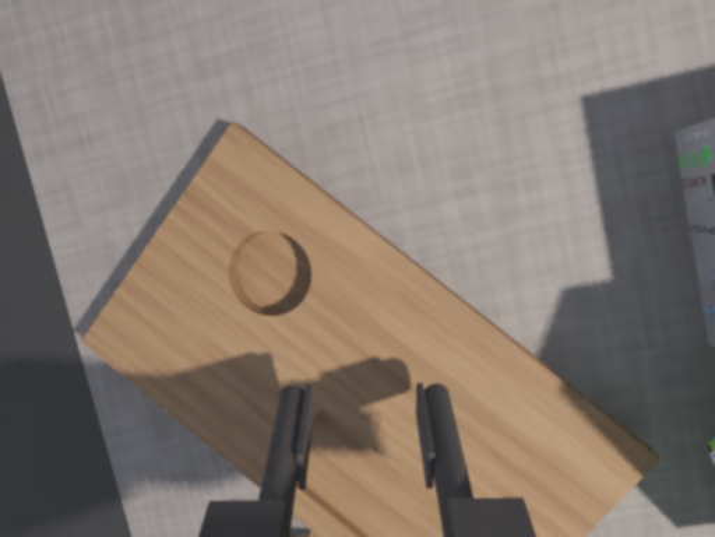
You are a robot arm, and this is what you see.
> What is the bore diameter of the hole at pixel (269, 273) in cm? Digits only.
3.2
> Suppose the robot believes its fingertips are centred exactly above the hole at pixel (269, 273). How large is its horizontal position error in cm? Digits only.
5.5
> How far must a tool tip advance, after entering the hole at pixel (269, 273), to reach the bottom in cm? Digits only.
1.1
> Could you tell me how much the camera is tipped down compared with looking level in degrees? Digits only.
80
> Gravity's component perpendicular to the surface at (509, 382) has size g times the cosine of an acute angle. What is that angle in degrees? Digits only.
0
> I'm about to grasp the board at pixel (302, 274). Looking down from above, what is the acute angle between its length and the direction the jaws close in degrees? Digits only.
39
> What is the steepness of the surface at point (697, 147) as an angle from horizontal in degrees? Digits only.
90
